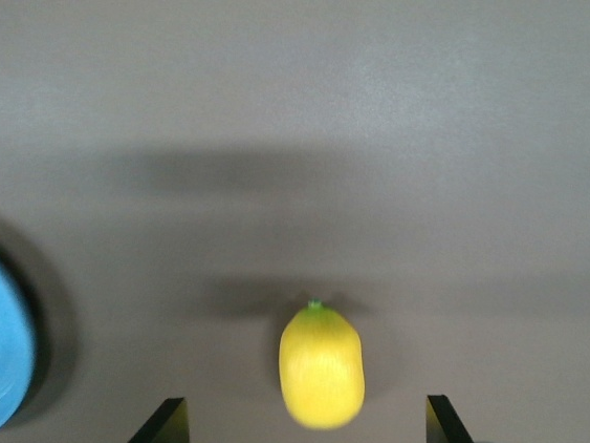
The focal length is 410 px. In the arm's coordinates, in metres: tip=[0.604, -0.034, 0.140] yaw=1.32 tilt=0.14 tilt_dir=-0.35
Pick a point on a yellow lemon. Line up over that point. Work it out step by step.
Yellow lemon: pixel (319, 352)
Spot straight below the gripper: (320, 285)
Offset right in the picture ≈ 0.000 m
Offset up in the picture ≈ -0.029 m
Picture right, in the arm's axes = (cos(yaw), sin(yaw)) = (cos(1.32), sin(1.32)) = (0.248, 0.969)
Picture up, in the arm's axes = (-sin(yaw), cos(yaw)) = (-0.969, 0.248)
Move = offset right × picture right + offset up × picture up = 0.000 × (0.248, 0.969) + (-0.029) × (-0.969, 0.248) = (0.028, -0.007) m
New position = tip + move = (0.604, -0.034) + (0.028, -0.007) = (0.632, -0.041) m
Length of the move = √(0.028² + (-0.007)²) = 0.029 m
Lined up before the move (within 0.02 m)? 0.029 ≥ 0.02, so no
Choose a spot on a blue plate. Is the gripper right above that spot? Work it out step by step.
Blue plate: pixel (16, 333)
Spot straight below the gripper: (320, 285)
Offset right in the picture ≈ -0.224 m
Offset up in the picture ≈ -0.029 m
Picture right, in the arm's axes = (cos(yaw), sin(yaw)) = (cos(1.32), sin(1.32)) = (0.248, 0.969)
Picture up, in the arm's axes = (-sin(yaw), cos(yaw)) = (-0.969, 0.248)
Move = offset right × picture right + offset up × picture up = -0.224 × (0.248, 0.969) + (-0.029) × (-0.969, 0.248) = (-0.027, -0.224) m
New position = tip + move = (0.604, -0.034) + (-0.027, -0.224) = (0.577, -0.258) m
Length of the move = √((-0.027)² + (-0.224)²) = 0.226 m
Lined up (within 0.02 m)? 0.226 ≥ 0.02, so no
